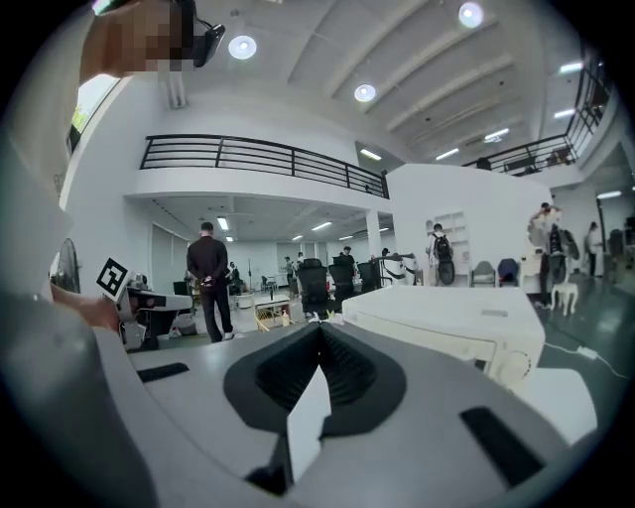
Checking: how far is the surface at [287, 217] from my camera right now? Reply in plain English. 14.5 feet or so.
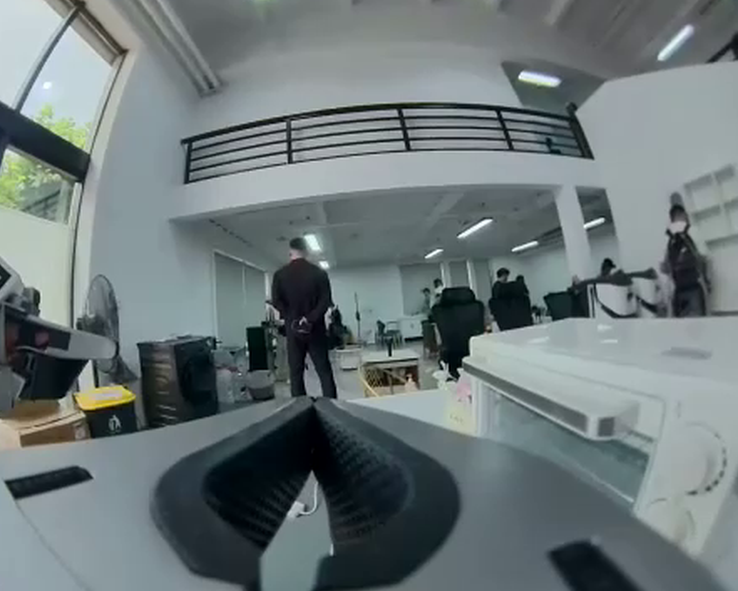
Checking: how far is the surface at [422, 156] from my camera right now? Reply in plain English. 9.1 feet or so.
